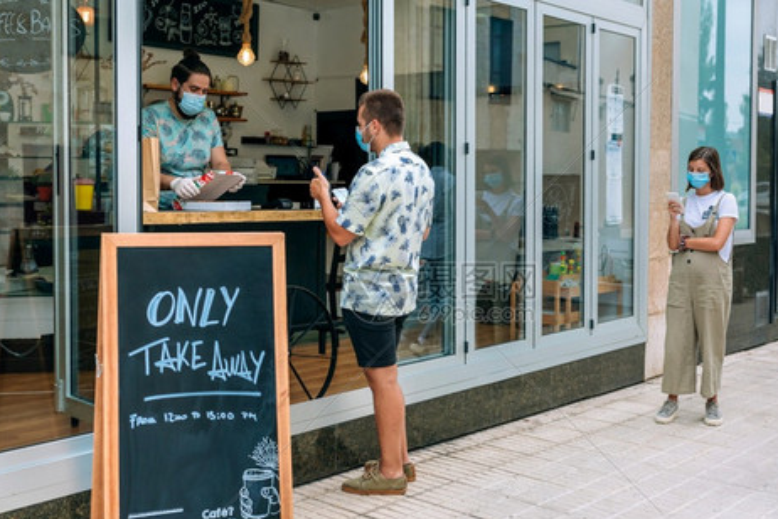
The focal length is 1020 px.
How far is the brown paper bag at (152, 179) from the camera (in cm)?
422.3
